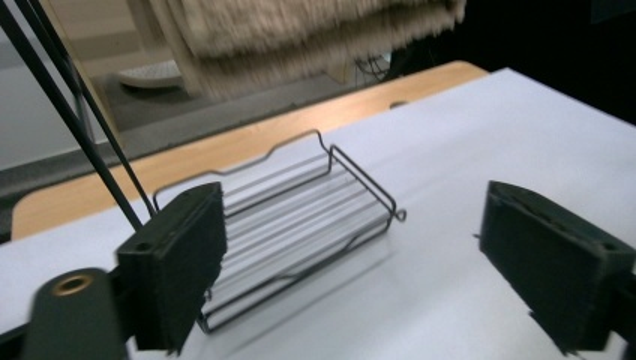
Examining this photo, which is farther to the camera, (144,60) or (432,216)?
(144,60)

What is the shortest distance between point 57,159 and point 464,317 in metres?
1.482

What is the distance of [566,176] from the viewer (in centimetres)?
41.3

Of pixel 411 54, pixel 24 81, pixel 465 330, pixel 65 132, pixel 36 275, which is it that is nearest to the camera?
pixel 465 330

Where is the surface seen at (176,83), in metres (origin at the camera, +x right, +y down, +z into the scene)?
(-0.722, -0.493, 1.644)

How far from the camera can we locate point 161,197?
1.232ft

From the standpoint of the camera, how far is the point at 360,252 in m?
0.325

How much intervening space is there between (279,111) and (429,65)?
751mm

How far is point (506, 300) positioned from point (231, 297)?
24.6 centimetres

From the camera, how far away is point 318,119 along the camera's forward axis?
522 millimetres

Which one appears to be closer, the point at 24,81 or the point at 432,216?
the point at 432,216

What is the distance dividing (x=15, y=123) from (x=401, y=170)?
133.1cm

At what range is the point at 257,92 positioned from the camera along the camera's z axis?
5.723 feet

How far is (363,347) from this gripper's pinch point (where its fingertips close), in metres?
0.197

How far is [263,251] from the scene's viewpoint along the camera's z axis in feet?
1.063

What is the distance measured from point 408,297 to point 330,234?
9.7cm

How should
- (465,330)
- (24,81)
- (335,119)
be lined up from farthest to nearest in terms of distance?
(24,81) > (335,119) > (465,330)

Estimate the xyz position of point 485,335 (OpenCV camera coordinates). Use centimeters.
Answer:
(13.9, 12.9, 27.0)

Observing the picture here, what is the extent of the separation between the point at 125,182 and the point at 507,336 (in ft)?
1.461

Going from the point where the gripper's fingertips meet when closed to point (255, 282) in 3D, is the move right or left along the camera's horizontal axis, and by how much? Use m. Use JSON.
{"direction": "left", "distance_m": 0.068}

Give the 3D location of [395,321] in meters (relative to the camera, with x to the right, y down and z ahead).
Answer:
(0.065, 0.120, 0.276)

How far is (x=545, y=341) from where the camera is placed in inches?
10.51

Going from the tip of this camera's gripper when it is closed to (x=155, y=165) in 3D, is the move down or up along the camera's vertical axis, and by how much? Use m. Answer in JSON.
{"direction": "up", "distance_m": 0.027}

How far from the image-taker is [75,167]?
4.173 ft

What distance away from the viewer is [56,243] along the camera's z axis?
325mm

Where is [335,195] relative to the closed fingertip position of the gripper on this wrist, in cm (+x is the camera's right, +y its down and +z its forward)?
(1.0, 1.0, 26.7)
